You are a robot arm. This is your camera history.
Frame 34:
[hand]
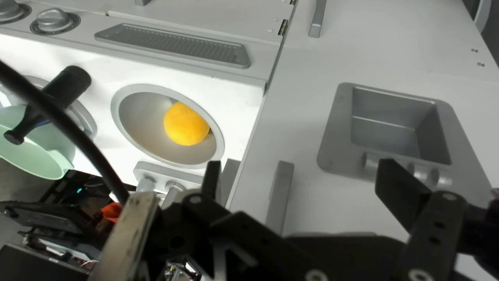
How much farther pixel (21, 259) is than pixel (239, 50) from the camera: 149.2 cm.
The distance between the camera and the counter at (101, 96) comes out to 37.7 cm.
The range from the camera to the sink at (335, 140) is 25.5 cm.
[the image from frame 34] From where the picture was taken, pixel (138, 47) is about 32.3 cm away.
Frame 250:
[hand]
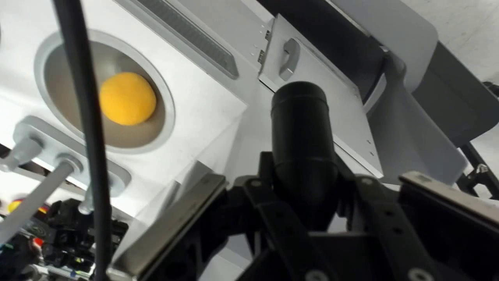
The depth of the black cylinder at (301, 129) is 15.2 cm.
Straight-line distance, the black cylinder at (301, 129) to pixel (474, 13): 120.2 cm.
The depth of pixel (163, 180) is 39.5 cm.
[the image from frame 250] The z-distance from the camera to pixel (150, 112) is 34.8 cm.
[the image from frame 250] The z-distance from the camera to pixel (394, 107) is 53.4 cm.
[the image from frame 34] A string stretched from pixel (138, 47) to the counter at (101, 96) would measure 10.0 cm.
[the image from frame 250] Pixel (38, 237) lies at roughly 98.5 cm from the camera.
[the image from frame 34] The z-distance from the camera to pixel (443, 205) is 10.2 cm.
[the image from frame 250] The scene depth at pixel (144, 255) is 8.6 cm.
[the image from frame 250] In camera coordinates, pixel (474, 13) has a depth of 98.8 cm.
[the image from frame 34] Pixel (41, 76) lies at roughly 37.7 cm from the camera.
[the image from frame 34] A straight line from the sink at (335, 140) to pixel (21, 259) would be 231.3 cm long.
